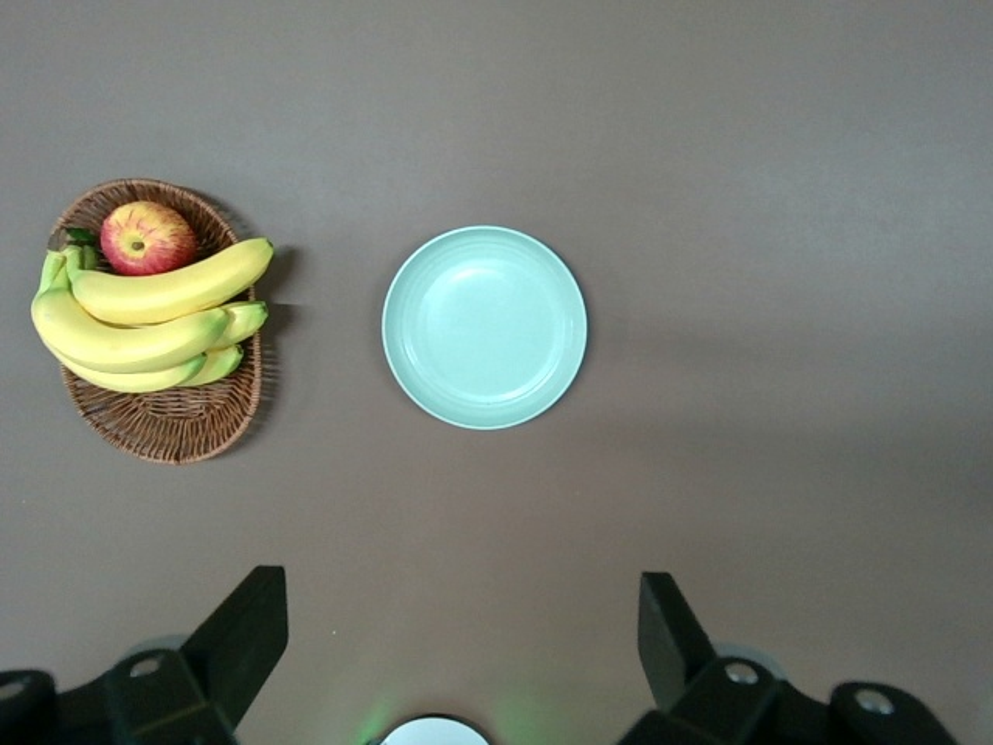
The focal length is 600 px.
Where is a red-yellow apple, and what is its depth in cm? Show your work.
Pixel: (148, 238)
Edge pixels: (140, 202), (154, 274)
Apparent size = √((154 − 140)² + (274 − 202)²) = 73 px
Actual size ≈ 6.2 cm
Distance from the camera = focal length × actual size ÷ apparent size = 600 × 6.2 ÷ 73 = 51.0 cm
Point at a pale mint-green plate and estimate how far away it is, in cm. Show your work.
Pixel: (484, 326)
Edge pixels: (380, 327), (587, 327)
Apparent size = 587 − 380 = 207 px
Actual size ≈ 20.0 cm
Distance from the camera = focal length × actual size ÷ apparent size = 600 × 20.0 ÷ 207 = 58.0 cm
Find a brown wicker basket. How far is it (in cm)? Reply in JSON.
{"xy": [171, 427], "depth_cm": 62.6}
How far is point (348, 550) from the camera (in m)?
0.666
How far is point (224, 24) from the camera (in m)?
0.552
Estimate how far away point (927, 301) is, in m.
0.591
